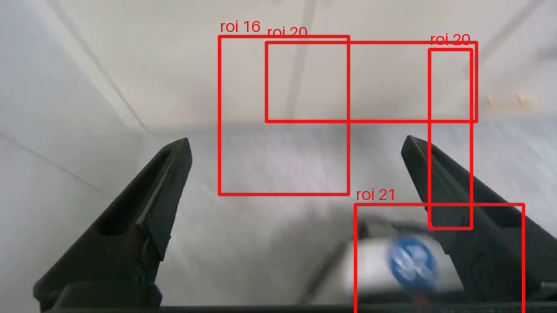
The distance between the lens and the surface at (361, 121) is 81.2 cm.
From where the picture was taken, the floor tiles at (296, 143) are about 90.7 cm away.
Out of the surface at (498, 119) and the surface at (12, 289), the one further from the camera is the surface at (498, 119).
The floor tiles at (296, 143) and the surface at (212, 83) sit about 38.3 cm from each other.
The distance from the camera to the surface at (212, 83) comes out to 59.7 cm.
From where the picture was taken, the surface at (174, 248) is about 75.3 cm away.
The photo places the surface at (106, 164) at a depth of 58.2 cm.
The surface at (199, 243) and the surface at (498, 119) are 100.3 cm apart.
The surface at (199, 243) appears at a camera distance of 76.5 cm.
